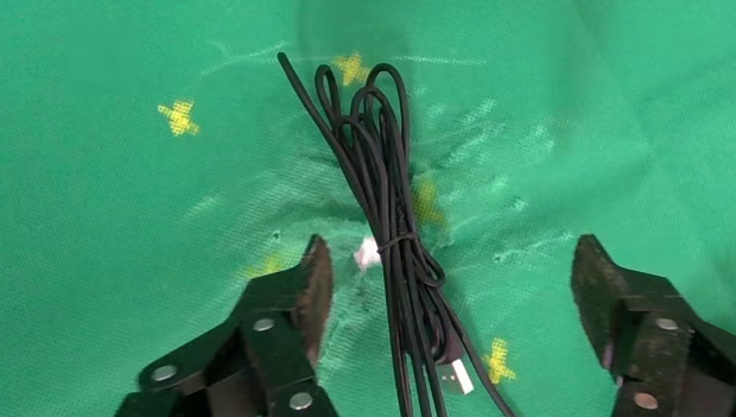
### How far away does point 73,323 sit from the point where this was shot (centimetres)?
20.0

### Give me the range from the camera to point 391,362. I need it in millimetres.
219

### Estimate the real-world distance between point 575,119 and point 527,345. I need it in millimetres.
102

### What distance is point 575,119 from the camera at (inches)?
8.8

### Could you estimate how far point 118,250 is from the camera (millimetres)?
201

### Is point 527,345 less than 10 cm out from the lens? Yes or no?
no

